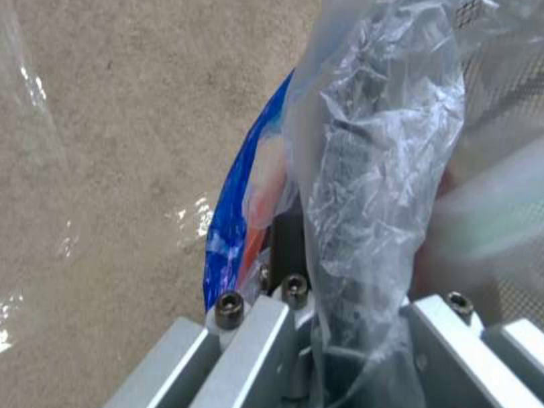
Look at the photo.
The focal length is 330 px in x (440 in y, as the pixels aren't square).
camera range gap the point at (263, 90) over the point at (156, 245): 13.5 cm
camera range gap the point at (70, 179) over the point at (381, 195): 32.5 cm
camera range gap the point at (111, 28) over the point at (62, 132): 6.8 cm
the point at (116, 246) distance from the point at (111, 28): 25.7 cm
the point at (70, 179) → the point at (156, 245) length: 12.1 cm
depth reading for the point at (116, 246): 41.6 cm
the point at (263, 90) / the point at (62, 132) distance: 29.9 cm
